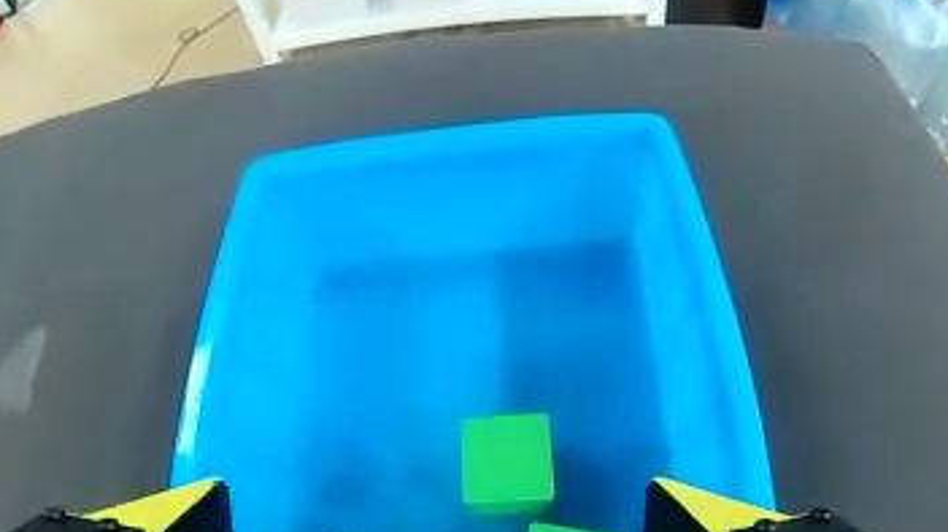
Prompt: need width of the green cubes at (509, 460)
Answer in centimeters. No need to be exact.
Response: 3

